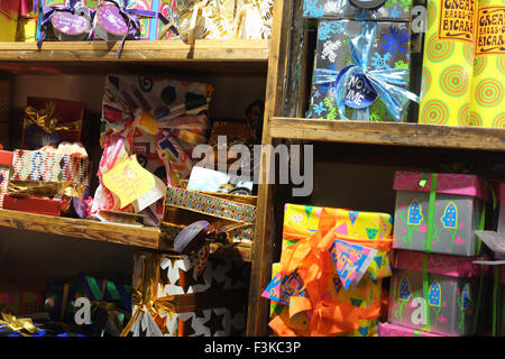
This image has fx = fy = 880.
1. Width across the wrapped gift box at [152, 129], please.
Options: 4.2 centimeters | 15.0 centimeters | 28.2 centimeters | 7.9 centimeters
15.0 centimeters
2. Grasp planning: width of the blue ribbon bow at [375, 77]?
Options: 11.7 centimeters | 6.9 centimeters
11.7 centimeters
3. What's the biggest dimension of the wrapped gift box at [152, 129]?
Options: 23.1 centimeters | 13.4 centimeters
23.1 centimeters
4. Find the distance between the blue ribbon bow at [375, 77] and the camera.
Options: 103.4 centimeters | 57.6 centimeters
103.4 centimeters
